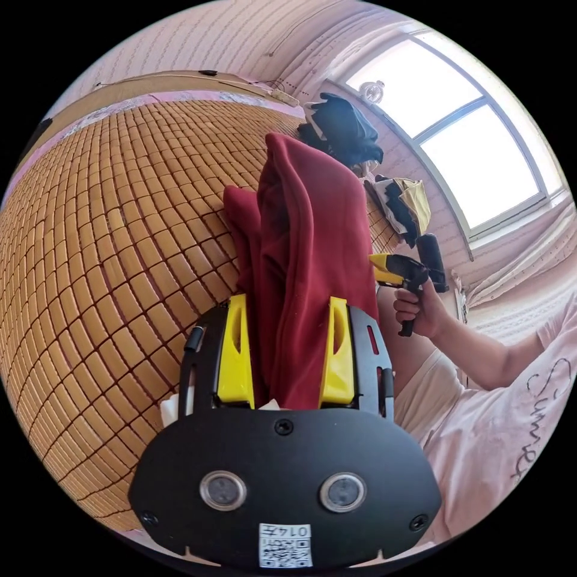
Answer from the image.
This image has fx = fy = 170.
I need to know which is nearer the camera, the surface at 211,425 or the surface at 416,355.
The surface at 211,425
From the camera's point of view, is the surface at 427,363 more than 13 centimetres away? Answer yes or no.
Yes
Which lies at the greater depth: the surface at 162,396 or the surface at 227,274?
The surface at 227,274
Report the depth value at the surface at 165,213.
Roughly 16.3 centimetres
Let me know the depth of the surface at 351,317.
Roughly 9.9 centimetres
Tell me how far it is between the surface at 162,396 and the surface at 427,363.
Roughly 41.4 centimetres
